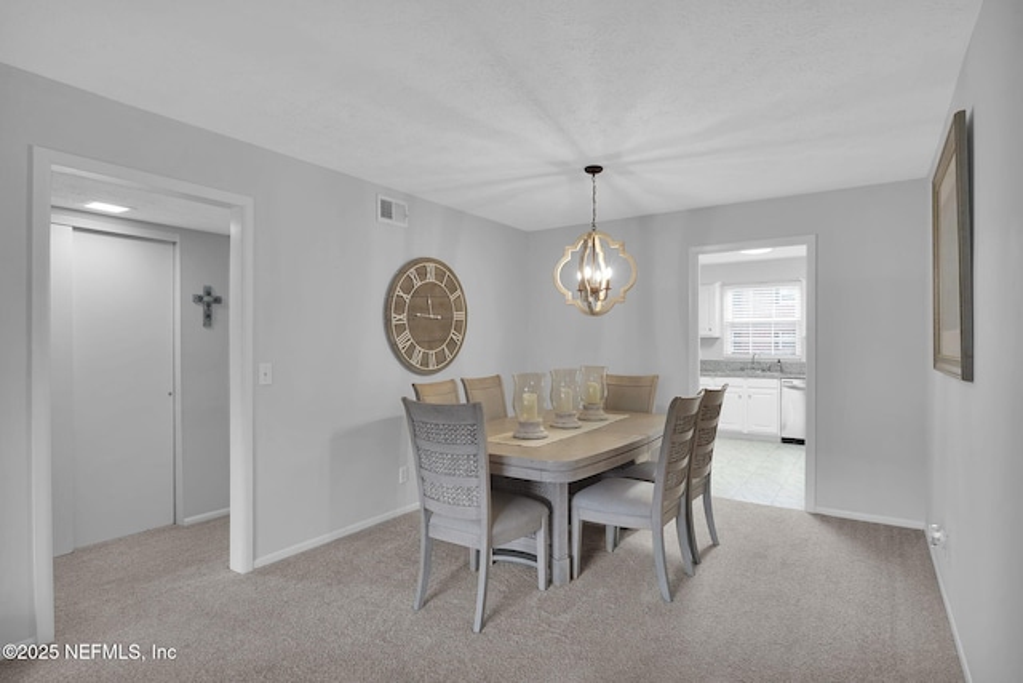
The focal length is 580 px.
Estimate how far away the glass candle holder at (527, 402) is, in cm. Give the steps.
Opposite edges: (527, 372), (530, 440)
Real span ≈ 37.2 cm
Span in the image = √((530 - 527)² + (440 - 372)²) = 68 px
Depth = focal length · real span / span in the image = 580 · 37.2 / 68 = 317.3 cm
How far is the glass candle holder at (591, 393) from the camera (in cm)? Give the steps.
Opposite edges: (593, 366), (593, 421)
Real span ≈ 37.1 cm
Span in the image = 421 - 366 = 55 px
Depth = focal length · real span / span in the image = 580 · 37.1 / 55 = 391.2 cm
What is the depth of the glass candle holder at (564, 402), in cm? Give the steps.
Opposite edges: (564, 368), (565, 428)
Real span ≈ 36.8 cm
Span in the image = √((565 - 564)² + (428 - 368)²) = 60 px
Depth = focal length · real span / span in the image = 580 · 36.8 / 60 = 355.7 cm
